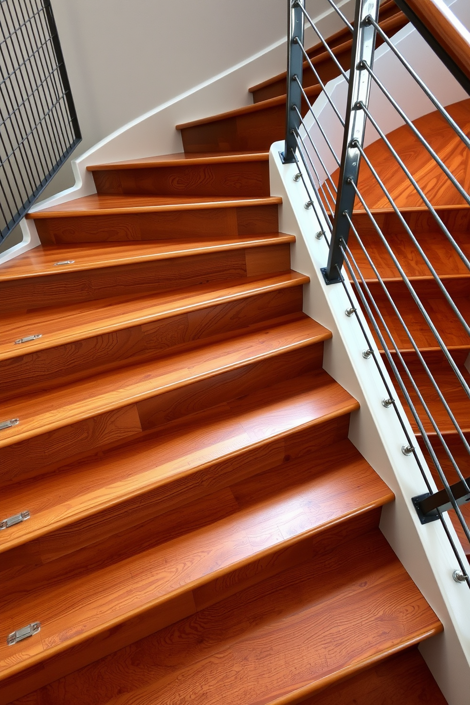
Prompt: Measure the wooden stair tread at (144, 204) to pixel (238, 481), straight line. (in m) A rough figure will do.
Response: roughly 1.1 m

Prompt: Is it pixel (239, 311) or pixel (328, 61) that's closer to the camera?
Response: pixel (239, 311)

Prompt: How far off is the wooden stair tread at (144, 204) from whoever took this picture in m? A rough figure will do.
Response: roughly 2.1 m

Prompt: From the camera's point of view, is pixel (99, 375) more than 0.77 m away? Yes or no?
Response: yes

